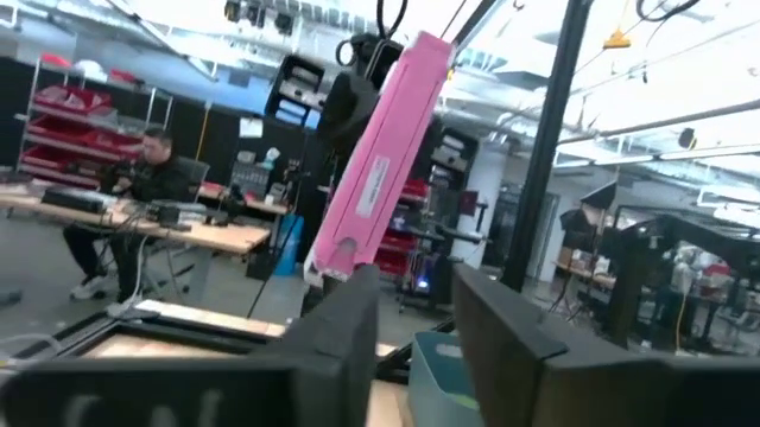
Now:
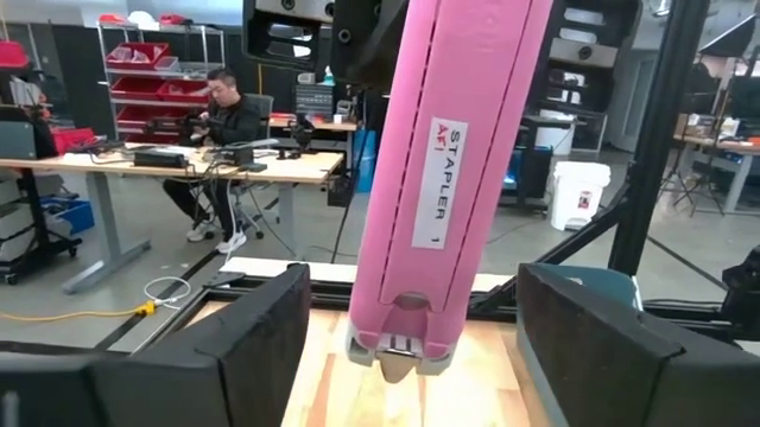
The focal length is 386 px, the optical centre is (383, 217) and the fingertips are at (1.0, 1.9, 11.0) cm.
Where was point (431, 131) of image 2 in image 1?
[375, 159]
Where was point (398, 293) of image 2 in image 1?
[343, 237]
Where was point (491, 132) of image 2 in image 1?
[399, 164]
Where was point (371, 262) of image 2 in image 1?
[332, 223]
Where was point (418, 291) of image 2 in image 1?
[352, 241]
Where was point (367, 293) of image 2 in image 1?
[326, 235]
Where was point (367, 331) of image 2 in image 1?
[321, 258]
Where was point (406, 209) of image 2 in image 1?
[357, 193]
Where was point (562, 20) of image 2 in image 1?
[441, 140]
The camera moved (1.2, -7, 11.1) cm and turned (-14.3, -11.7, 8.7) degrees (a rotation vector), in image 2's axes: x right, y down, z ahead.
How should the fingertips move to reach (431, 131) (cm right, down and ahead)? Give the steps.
Same point in image 1: (375, 159)
Lens distortion: small
Without the rotation = (375, 159) rotated by (14.3, 11.7, -8.7) degrees = (440, 49)
Disparity in y = 49 - 131 = -82 px
Pixels from centre = 49 - 217 = -168 px
Depth = (focal length × move down - pixels from centre × move ahead) / disparity = (386 × (-7) - (-168) × 11.1) / (-82) = (-2702 - (-1864.8)) / (-82) = -837.2 / (-82) = 10.2 cm
Right of the camera = (x - centre x) × depth / focal length = (431 - 383) × 10.2 / 386 = 1.3 cm
Down from the camera = (y - centre y) × depth / focal length = (131 - 217) × 10.2 / 386 = -2.3 cm
From the fingertips = (right, down, depth) - fingertips = (1.3, -2.3, 10.2) - (1.0, 1.9, 11.0) = (0.3, -4.2, -0.8) cm
Would the fingertips close on that exact spot? no
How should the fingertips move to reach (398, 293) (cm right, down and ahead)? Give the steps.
Same point in image 1: (343, 237)
Lens distortion: small
Without the rotation = (343, 237) rotated by (14.3, 11.7, -8.7) degrees = (418, 140)
Disparity in y = 140 - 293 = -153 px
Pixels from centre = 140 - 217 = -77 px
Depth = (focal length × move down - pixels from centre × move ahead) / disparity = (386 × (-7) - (-77) × 11.1) / (-153) = (-2702 - (-854.7)) / (-153) = -1847.3 / (-153) = 12.1 cm
Right of the camera = (x - centre x) × depth / focal length = (398 - 383) × 12.1 / 386 = 0.5 cm
Down from the camera = (y - centre y) × depth / focal length = (293 - 217) × 12.1 / 386 = 2.4 cm
From the fingertips = (right, down, depth) - fingertips = (0.5, 2.4, 12.1) - (1.0, 1.9, 11.0) = (-0.5, 0.5, 1.1) cm
Would the fingertips close on that exact spot? maybe
